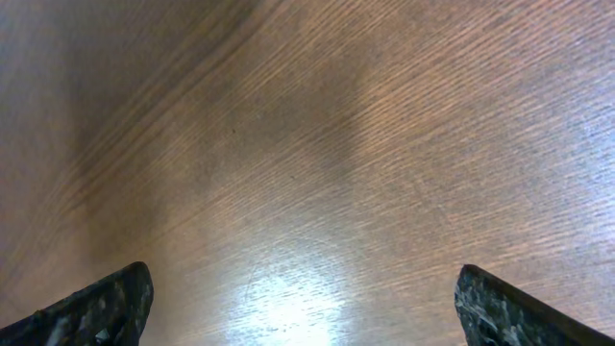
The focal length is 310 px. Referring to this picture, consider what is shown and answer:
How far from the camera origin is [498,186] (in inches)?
6.10

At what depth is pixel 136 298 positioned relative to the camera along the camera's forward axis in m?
0.087

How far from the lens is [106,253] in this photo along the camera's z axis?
32.8 centimetres

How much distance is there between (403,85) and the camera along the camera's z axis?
0.523 feet

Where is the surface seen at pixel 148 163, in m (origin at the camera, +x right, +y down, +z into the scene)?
(-0.130, -0.006, 0.258)

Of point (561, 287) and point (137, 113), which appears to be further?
point (137, 113)

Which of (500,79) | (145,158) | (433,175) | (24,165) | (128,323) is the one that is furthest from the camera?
(24,165)

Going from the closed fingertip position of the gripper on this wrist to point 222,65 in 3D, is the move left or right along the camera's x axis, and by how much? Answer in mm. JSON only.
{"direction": "left", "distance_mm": 53}

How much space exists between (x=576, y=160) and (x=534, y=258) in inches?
2.09

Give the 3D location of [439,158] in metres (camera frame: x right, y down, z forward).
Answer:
(0.070, -0.007, 0.162)

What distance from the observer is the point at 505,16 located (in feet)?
0.439

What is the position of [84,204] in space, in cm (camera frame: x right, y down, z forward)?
(-22.7, 3.3, 31.8)

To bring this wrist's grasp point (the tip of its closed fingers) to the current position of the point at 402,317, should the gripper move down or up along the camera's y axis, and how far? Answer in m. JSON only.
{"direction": "down", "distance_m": 0.060}

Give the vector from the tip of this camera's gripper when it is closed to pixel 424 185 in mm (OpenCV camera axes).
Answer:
(65, -28, 75)

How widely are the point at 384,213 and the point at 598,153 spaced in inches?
3.95

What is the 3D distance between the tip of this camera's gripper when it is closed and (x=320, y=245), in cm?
11.7

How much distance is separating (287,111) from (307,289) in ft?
0.421

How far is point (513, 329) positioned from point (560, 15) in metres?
0.128

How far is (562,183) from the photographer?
14.3 cm

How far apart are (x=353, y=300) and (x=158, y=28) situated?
22.9cm

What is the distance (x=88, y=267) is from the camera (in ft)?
1.160

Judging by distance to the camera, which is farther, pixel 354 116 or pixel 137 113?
pixel 137 113

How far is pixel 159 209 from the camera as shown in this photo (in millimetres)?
270

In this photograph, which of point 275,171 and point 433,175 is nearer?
point 433,175

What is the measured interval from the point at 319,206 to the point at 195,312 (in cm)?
18.4

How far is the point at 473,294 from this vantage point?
0.284 ft

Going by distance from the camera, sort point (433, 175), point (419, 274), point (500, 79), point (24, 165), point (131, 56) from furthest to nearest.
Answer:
point (24, 165) > point (131, 56) > point (419, 274) > point (433, 175) > point (500, 79)
